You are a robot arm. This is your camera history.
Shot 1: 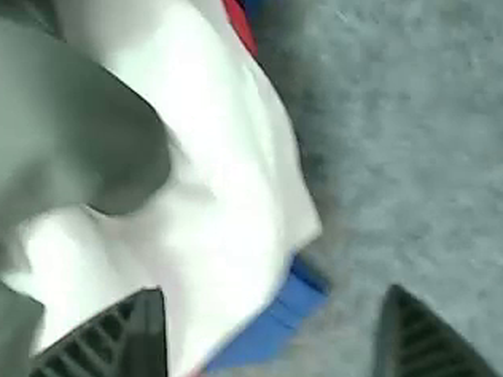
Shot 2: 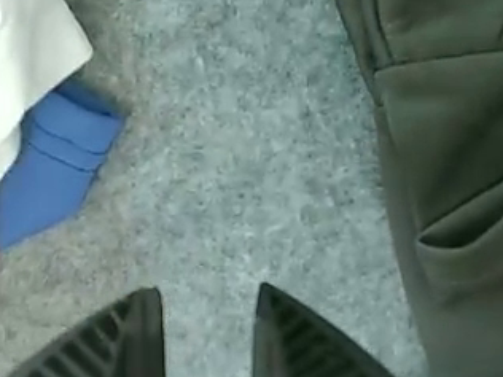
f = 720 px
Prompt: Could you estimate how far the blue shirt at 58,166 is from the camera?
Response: 8.0 inches

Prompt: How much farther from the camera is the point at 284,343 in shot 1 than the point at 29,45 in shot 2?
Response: 3.9 inches

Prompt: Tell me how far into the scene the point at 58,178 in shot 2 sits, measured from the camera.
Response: 8.1 inches

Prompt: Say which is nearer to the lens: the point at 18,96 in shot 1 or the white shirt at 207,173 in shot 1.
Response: The point at 18,96 in shot 1

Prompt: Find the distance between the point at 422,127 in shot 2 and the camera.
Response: 8.2 inches

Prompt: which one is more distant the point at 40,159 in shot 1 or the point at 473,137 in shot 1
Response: The point at 473,137 in shot 1

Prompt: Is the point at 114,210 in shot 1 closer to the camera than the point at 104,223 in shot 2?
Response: Yep

